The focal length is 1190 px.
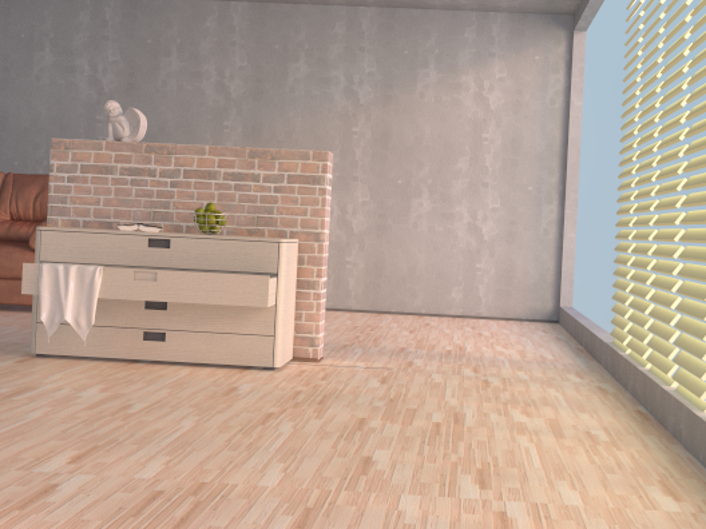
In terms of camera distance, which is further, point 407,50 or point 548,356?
point 407,50

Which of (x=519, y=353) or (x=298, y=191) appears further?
(x=519, y=353)

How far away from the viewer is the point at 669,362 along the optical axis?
4.58m

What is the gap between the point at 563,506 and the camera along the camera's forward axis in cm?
301

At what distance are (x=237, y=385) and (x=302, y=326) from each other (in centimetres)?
101

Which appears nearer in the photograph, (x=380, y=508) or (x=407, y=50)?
(x=380, y=508)

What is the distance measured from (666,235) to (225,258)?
6.63 feet

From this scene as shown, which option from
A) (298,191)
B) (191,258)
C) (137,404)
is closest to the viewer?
(137,404)

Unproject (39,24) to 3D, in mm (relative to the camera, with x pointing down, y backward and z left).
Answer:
(-1969, -9784, 2566)

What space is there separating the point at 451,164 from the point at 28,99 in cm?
351

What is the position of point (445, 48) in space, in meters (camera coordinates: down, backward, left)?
(-1.74, -9.47, -0.75)

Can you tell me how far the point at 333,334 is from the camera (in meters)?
7.51

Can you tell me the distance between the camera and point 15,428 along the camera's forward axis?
3785 mm

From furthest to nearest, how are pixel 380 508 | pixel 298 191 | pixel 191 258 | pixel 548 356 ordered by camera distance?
pixel 548 356 > pixel 298 191 > pixel 191 258 > pixel 380 508

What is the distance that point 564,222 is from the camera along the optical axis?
30.6ft

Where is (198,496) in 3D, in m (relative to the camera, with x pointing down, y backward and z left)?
(0.57, -2.97, 0.38)

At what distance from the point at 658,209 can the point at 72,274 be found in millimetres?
2579

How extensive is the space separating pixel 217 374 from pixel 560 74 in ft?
16.7

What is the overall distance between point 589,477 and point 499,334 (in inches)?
186

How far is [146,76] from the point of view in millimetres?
9714

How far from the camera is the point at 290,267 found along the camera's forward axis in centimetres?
568

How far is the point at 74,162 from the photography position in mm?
6040

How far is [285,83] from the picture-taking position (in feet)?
31.5
